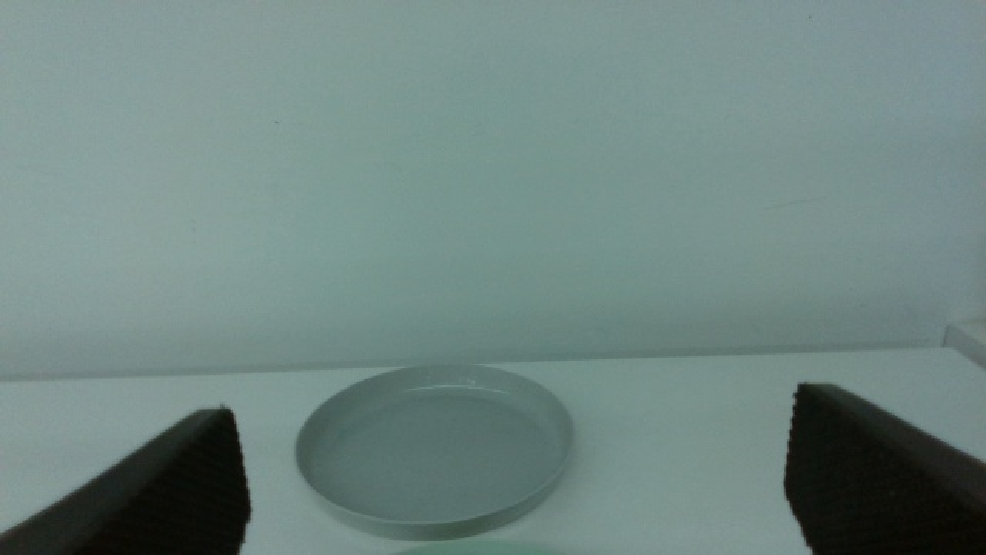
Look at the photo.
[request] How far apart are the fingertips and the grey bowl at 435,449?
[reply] Distance is 395mm.
